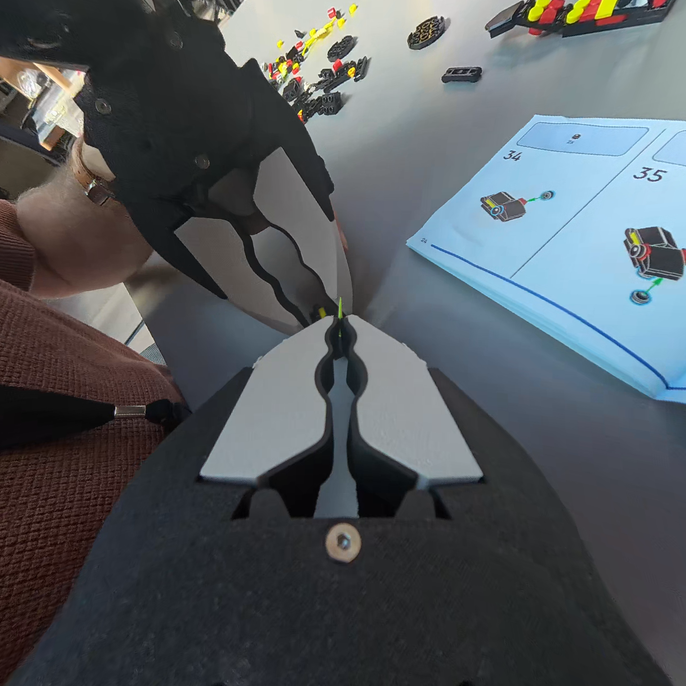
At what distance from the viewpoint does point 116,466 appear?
16.0 cm

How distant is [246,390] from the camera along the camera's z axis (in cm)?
8.6

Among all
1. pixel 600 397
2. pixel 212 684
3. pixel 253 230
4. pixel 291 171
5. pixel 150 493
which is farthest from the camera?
pixel 253 230

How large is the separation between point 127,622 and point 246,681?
1.9 centimetres

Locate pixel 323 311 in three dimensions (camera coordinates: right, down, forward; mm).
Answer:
(-13, -20, 188)

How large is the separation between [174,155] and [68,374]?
0.482 feet

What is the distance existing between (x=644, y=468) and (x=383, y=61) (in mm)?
362

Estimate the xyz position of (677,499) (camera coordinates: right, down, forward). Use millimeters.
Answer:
(111, 52, 97)

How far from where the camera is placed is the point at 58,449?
14.8 centimetres

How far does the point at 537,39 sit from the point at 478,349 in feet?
0.737

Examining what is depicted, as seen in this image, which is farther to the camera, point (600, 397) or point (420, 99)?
point (420, 99)

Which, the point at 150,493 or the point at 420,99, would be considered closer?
the point at 150,493

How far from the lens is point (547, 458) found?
0.380 ft

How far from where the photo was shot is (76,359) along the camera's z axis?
19.1 cm

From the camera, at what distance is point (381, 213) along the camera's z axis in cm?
20.6

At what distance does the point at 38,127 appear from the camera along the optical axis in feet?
6.308

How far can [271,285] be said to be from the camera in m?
0.159

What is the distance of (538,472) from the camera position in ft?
0.214

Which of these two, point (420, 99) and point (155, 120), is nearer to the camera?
point (155, 120)

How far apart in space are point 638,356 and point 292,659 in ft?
0.454

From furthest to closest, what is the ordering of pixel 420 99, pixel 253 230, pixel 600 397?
pixel 420 99
pixel 253 230
pixel 600 397

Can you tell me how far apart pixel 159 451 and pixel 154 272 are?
350 mm

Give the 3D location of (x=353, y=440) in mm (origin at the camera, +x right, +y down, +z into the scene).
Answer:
(3, 24, 73)
